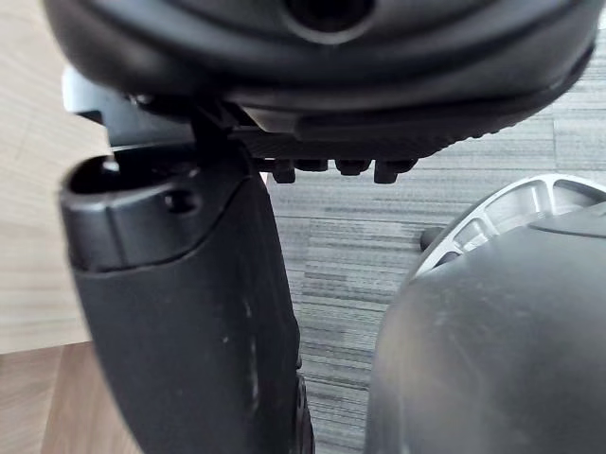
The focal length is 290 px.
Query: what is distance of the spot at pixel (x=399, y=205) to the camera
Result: 59.1cm
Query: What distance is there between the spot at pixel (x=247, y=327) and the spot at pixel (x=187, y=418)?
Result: 2.2cm
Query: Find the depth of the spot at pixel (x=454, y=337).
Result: 9.5cm
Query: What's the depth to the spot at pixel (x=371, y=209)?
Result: 60.4cm
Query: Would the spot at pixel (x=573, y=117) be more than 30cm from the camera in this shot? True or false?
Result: true
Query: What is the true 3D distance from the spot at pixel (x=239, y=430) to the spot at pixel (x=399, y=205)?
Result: 57.4cm
